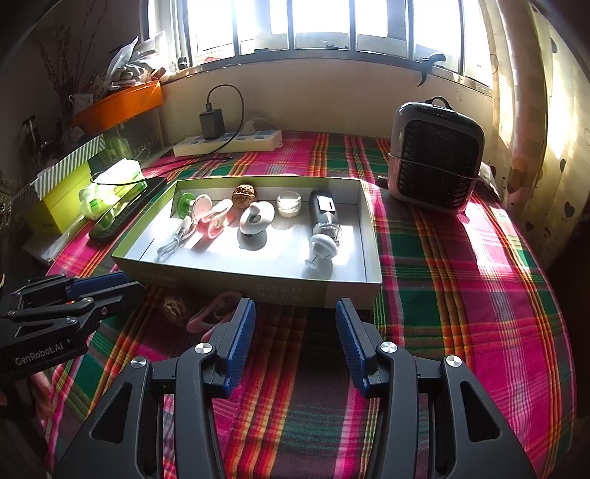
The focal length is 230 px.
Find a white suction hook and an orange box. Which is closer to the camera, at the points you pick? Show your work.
White suction hook: pixel (322, 247), depth ≈ 19.1 cm
Orange box: pixel (128, 104), depth ≈ 33.5 cm
Depths: 19.1 < 33.5
Closer: white suction hook
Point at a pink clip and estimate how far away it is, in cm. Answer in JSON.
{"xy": [212, 223], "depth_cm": 22.2}
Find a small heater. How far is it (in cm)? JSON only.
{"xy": [437, 145], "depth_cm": 19.5}
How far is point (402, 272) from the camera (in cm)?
19.0
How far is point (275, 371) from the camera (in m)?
0.136
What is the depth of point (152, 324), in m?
0.160
